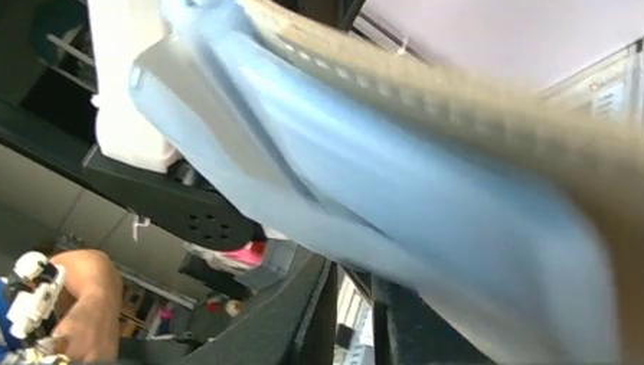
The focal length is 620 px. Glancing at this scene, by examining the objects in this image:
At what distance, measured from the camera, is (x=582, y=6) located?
0.640 meters

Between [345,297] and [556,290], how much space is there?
843 millimetres

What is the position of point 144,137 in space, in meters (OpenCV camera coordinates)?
(-0.109, -0.028, 0.398)

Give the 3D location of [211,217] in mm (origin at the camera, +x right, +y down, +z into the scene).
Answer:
(-75, 24, 440)

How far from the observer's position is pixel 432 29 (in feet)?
2.421

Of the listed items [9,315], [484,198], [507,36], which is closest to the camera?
[484,198]

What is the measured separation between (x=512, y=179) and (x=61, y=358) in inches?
39.57

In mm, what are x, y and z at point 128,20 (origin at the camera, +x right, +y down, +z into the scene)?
(-102, -86, 341)

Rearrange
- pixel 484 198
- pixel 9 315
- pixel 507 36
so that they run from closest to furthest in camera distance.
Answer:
pixel 484 198, pixel 507 36, pixel 9 315

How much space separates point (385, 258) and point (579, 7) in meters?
0.628

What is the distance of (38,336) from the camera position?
0.968 m

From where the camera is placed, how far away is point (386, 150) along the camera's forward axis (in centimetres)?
9.4

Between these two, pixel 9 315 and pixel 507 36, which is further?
pixel 9 315

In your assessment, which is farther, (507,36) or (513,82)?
(513,82)

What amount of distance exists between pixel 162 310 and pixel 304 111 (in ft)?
15.295

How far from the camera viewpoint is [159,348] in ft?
3.524

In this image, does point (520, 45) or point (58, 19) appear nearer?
point (520, 45)

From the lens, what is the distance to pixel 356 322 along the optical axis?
85.6 cm

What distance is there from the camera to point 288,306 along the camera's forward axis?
0.335 feet

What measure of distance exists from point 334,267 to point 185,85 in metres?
0.046

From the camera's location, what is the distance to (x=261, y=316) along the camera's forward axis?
9.8 cm

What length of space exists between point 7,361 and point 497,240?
3.616 feet

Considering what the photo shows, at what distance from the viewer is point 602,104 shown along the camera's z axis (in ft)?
2.116
